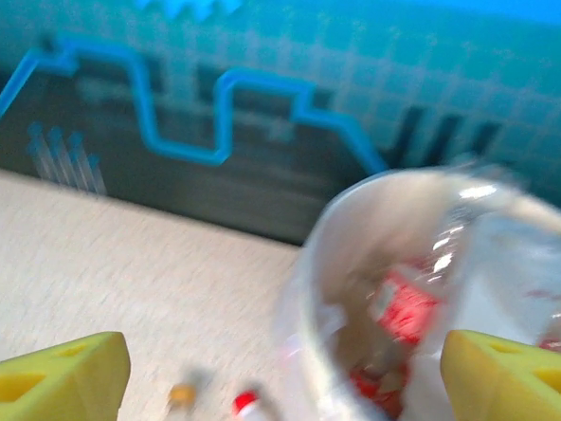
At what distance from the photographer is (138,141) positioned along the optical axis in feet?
1.856

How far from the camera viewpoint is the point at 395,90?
0.419 meters

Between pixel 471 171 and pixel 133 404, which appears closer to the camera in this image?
pixel 471 171

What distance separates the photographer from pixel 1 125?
611 mm

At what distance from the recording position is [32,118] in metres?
0.582

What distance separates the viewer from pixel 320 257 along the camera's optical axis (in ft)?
0.955

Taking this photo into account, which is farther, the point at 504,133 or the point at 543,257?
the point at 504,133

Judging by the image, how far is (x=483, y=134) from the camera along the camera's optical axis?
1.412ft

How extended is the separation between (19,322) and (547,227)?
64.5 cm

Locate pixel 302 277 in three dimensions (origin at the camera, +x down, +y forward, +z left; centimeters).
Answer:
(4.6, 25.8, -1.5)

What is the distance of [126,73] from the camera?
1.594ft

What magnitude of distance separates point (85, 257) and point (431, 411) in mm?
540

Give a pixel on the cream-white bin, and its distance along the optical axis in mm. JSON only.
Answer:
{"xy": [353, 266], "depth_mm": 407}

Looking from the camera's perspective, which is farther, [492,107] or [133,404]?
[133,404]

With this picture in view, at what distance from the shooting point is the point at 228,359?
50.3 centimetres

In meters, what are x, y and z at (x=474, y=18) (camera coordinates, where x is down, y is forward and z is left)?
(-0.183, 0.352, -0.185)

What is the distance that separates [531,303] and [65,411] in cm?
26.8

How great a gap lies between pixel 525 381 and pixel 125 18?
19.82 inches
